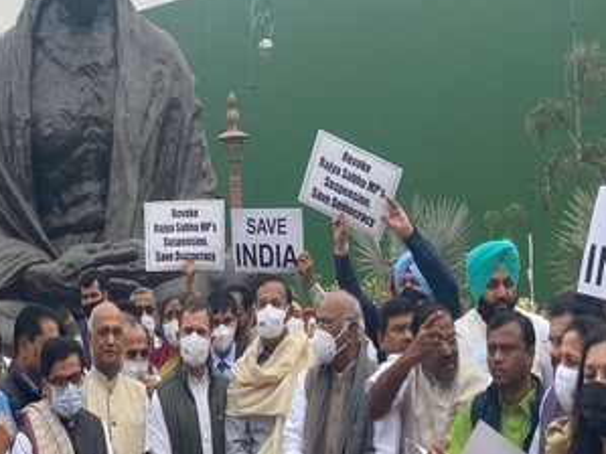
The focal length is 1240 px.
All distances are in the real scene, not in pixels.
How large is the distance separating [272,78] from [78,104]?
1270 centimetres

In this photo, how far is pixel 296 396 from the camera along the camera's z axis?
5.28 meters

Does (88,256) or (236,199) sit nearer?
(88,256)

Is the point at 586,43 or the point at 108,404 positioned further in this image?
the point at 586,43

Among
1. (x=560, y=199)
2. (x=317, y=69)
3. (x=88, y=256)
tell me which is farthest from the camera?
(x=317, y=69)

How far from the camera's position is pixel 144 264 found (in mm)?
8924

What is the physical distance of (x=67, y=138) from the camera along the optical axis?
33.0 ft

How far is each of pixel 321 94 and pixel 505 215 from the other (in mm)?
4811

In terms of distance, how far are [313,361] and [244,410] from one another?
403mm

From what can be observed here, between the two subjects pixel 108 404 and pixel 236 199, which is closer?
pixel 108 404

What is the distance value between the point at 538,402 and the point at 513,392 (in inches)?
3.6

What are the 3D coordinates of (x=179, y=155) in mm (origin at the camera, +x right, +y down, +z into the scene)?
(-1015, -592, 10154)

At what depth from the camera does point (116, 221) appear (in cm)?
973

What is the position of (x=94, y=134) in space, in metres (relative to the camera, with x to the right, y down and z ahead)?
(-1.71, -0.76, 10.06)

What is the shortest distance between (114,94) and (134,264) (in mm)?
1731

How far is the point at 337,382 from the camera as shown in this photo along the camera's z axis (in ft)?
16.9

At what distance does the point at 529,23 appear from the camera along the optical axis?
61.0 ft

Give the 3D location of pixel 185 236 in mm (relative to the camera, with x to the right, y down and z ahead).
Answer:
(-777, 60, 8174)

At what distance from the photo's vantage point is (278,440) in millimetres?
5426

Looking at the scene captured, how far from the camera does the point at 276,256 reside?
7.78 m

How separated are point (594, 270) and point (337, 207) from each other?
1.77m

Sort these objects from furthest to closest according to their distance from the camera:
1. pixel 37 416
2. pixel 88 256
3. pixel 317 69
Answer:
pixel 317 69, pixel 88 256, pixel 37 416

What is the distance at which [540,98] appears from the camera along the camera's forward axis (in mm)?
18421
